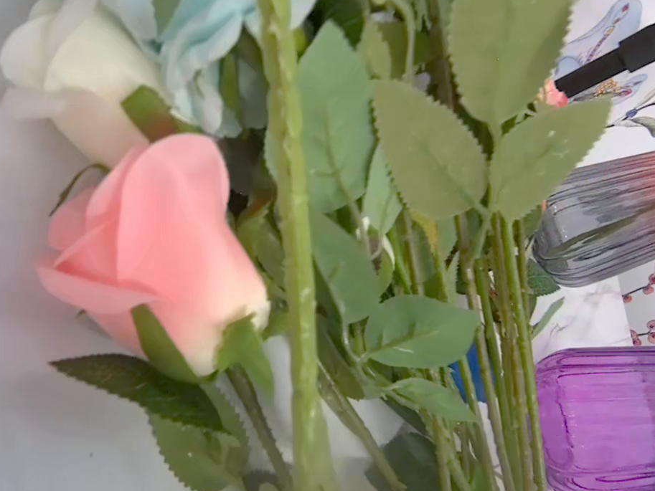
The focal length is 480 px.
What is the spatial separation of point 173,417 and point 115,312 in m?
0.028

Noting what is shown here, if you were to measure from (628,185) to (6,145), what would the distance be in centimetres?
44.6

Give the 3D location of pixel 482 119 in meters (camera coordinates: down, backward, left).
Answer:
(-0.038, -0.162, -0.050)

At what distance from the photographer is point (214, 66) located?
0.119 metres

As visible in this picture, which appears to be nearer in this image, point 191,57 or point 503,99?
point 191,57

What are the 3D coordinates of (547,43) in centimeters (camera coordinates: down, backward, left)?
(-6.0, -16.2, -7.0)

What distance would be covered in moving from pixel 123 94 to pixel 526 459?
0.221 meters

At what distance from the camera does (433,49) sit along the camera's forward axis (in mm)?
158

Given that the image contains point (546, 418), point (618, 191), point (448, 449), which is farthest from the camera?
point (618, 191)

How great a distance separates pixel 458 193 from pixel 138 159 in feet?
0.337

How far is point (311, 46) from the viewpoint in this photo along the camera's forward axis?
0.378 feet

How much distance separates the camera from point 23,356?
0.124 metres

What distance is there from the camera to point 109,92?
0.122 m

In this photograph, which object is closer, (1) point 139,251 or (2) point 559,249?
(1) point 139,251

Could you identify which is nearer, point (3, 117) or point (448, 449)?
point (3, 117)

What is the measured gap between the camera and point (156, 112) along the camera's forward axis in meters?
0.124

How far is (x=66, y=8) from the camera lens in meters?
0.115

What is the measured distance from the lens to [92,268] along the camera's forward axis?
10.2cm

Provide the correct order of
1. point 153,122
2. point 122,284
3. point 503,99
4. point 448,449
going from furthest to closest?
point 448,449
point 503,99
point 153,122
point 122,284

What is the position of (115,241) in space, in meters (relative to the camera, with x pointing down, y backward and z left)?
(-0.001, -0.101, 0.045)

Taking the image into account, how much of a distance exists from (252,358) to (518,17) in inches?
4.89

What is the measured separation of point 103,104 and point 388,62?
7.7 cm

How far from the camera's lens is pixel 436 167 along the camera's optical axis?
155 millimetres
